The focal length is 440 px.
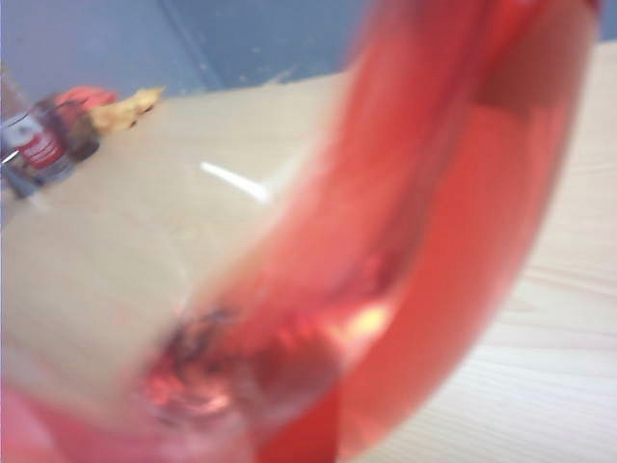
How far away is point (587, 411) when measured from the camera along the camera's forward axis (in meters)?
0.217

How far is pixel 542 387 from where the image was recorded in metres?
0.235

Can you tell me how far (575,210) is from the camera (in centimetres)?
32.4

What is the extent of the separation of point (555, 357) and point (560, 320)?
26 millimetres

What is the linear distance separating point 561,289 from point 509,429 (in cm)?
9.9

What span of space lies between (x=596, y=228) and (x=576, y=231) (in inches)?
0.46

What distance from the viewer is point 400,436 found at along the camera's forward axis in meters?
0.243

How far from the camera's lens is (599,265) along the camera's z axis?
0.918 ft

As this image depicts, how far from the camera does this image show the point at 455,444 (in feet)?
0.750

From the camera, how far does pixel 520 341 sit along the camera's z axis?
259 mm

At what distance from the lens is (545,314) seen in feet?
0.876

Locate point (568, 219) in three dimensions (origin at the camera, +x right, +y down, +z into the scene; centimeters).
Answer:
(18.4, -0.8, 31.9)

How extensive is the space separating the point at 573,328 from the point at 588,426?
5.9cm

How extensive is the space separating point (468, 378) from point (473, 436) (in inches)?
1.32

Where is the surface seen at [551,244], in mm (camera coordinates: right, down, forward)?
(166, 10, 307)

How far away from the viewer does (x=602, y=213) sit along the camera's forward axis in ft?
1.023

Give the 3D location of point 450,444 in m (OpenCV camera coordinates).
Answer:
(0.071, 0.111, 0.230)

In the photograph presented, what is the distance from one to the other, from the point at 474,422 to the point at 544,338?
2.59 inches
